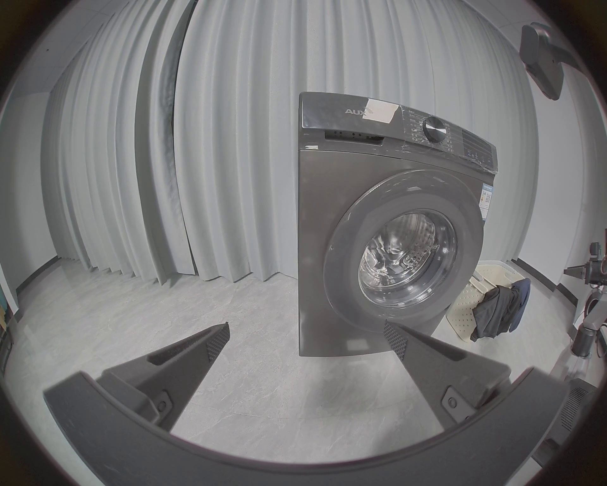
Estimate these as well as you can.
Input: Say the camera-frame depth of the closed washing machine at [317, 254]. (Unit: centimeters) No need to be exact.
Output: about 39 centimeters
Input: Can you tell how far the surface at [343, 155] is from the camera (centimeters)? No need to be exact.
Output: about 30 centimeters
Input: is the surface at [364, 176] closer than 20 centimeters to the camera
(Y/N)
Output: N
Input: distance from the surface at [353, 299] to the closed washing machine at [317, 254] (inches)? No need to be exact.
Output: about 6 inches
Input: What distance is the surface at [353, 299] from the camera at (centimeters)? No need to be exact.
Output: about 41 centimeters
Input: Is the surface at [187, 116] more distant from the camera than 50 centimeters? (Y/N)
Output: Y
